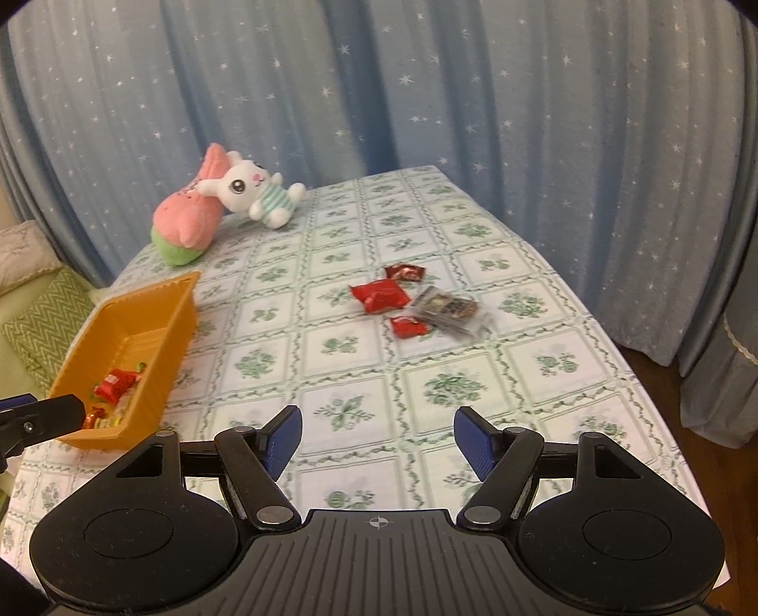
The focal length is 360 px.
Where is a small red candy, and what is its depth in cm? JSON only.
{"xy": [403, 326], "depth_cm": 35.5}
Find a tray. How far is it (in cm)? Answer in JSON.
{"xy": [148, 323], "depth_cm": 46.5}
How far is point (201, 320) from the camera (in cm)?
46.5
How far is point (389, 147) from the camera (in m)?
0.802
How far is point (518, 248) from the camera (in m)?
0.445
